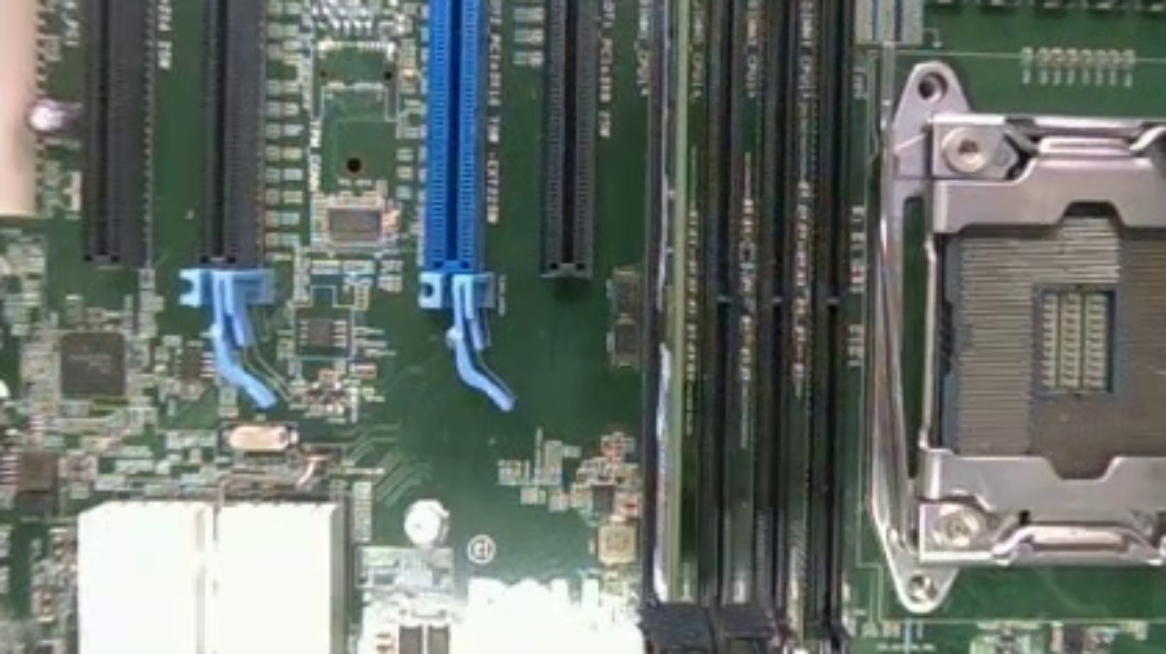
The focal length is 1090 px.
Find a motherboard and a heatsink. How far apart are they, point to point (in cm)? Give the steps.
Motherboard: at (502, 134), depth ≈ 20.2 cm
Heatsink: at (211, 605), depth ≈ 19.2 cm
Difference across the image ≈ 9.8 cm
Depth difference = 20.2 − 19.2 = 1.0 cm
Straight-line distance = √(difference across the image² + depth difference²) = √(9.8² + 1.0²) = 9.9 cm
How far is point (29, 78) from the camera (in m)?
0.194
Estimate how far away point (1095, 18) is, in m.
0.206
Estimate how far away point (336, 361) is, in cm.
20.1
